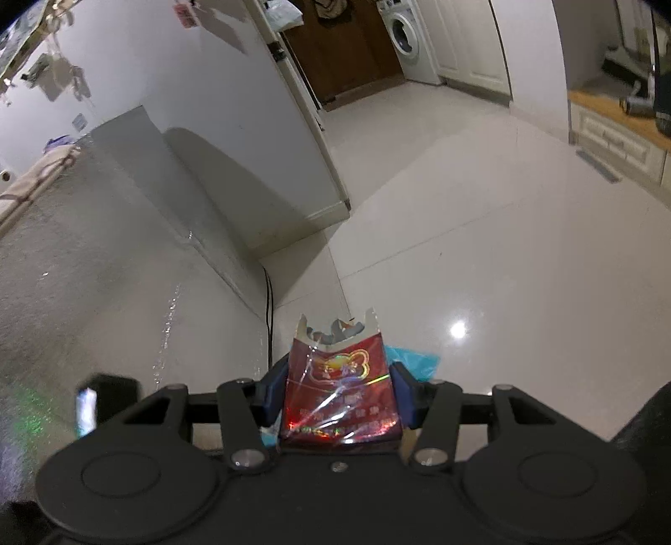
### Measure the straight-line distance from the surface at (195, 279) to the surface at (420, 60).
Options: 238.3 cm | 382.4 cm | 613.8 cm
238.3 cm

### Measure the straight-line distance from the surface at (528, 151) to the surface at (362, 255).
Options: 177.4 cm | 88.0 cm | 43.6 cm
88.0 cm

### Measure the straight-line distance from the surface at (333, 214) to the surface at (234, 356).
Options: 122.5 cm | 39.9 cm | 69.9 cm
69.9 cm

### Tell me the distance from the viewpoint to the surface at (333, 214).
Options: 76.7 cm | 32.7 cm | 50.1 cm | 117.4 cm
117.4 cm

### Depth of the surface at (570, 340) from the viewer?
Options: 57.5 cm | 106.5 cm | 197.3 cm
57.5 cm

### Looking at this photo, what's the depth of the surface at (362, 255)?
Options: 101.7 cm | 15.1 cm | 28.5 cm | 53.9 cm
101.7 cm

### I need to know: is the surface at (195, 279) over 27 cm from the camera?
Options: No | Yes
Yes

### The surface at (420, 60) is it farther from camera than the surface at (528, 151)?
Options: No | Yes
Yes

